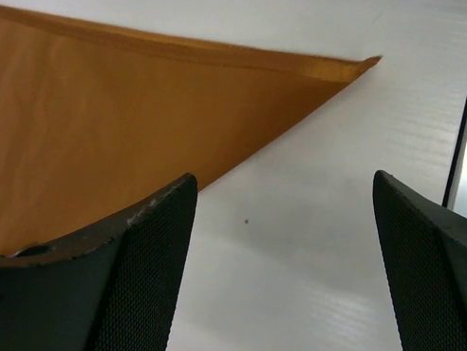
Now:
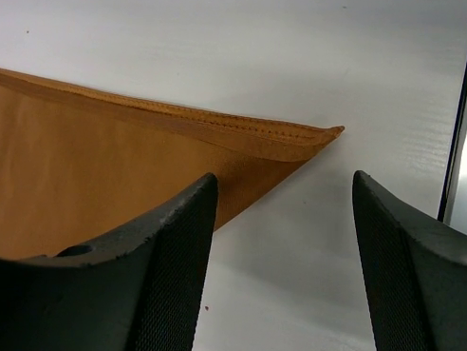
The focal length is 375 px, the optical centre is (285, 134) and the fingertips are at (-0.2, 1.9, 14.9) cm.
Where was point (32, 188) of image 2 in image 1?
[68, 122]
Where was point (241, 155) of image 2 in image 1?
[283, 83]
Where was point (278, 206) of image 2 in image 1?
[315, 129]
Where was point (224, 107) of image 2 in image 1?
[263, 43]
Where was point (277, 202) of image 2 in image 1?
[317, 122]
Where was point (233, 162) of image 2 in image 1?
[274, 89]
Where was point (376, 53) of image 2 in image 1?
out of view
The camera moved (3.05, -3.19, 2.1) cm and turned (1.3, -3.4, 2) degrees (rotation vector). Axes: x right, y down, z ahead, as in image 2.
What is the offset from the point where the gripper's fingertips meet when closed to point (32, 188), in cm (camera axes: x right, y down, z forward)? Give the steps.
Match in image 1: (68, 122)
Lens distortion: small
Corrected for the turn = (68, 122) rotated by (-1.3, 3.4, -2) degrees = (97, 138)
Parallax in x = 97 − 32 = 65 px
Pixels from centre = 97 − 285 = -188 px
Depth = (focal length × move right − pixels from centre × move ahead) / parallax = (375 × 3.05 − (-188) × 2.1) / 65 = (1143.75 − (-394.8)) / 65 = 1538.55 / 65 = 23.7 cm
Right of the camera ≈ -16.2 cm
Down from the camera ≈ 3.5 cm
From the fingertips = (right, down, depth) − fingertips = (-16.2, 3.5, 23.7) − (-0.2, 1.9, 14.9) = (-16.0, 1.6, 8.8) cm
Would closing now pinch that exact spot? no
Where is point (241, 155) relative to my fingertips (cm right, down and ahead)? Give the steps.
Match in image 1: (283, 83)
Lens distortion: small
Corrected for the turn = (283, 83) rotated by (-1.3, 3.4, -2) degrees = (304, 91)
Parallax in y = 91 − 155 = -64 px
Pixels from centre = 91 − 134 = -43 px
Depth = (focal length × move down − pixels from centre × move ahead) / parallax = (375 × (-3.19) − (-43) × 2.1) / (-64) = (-1196.25 − (-90.3)) / (-64) = -1105.95 / (-64) = 17.3 cm
Right of the camera = (x − centre x) × depth / focal length = (241 − 285) × 17.3 / 375 = -2.0 cm
Down from the camera = (y − centre y) × depth / focal length = (155 − 134) × 17.3 / 375 = 1.0 cm
From the fingertips = (right, down, depth) − fingertips = (-2.0, 1.0, 17.3) − (-0.2, 1.9, 14.9) = (-1.8, -0.9, 2.4) cm
Would closing now pinch that exact spot? no
